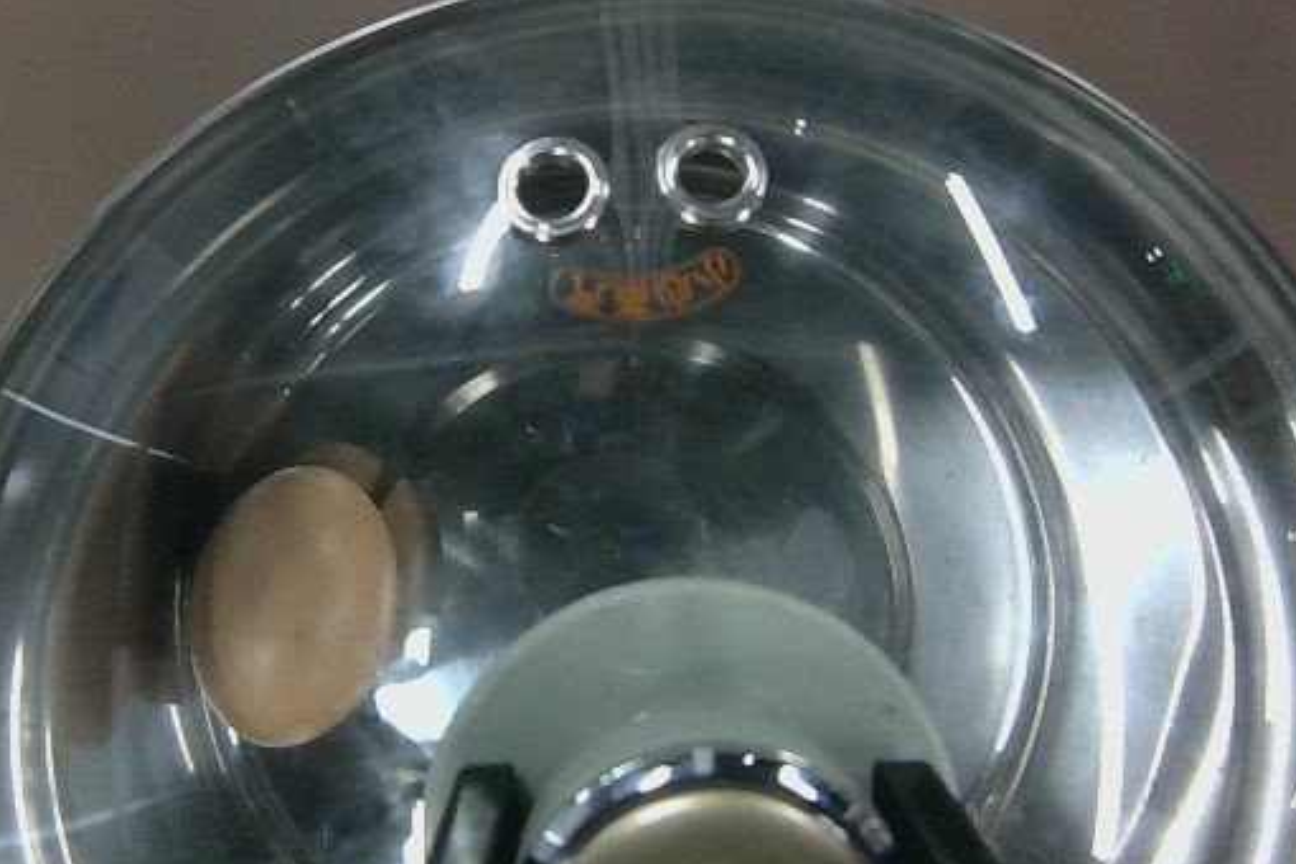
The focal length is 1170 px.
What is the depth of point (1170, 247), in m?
0.20
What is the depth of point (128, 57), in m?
0.30
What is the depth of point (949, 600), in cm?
27.3
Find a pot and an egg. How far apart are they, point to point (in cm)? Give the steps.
Pot: at (778, 285), depth ≈ 25.6 cm
Egg: at (290, 606), depth ≈ 23.7 cm
Gap across the image ≈ 12.1 cm
Depth gap = 25.6 − 23.7 = 1.9 cm
Straight-line distance = √(gap across the image² + depth gap²) = √(12.1² + 1.9²) = 12.2 cm
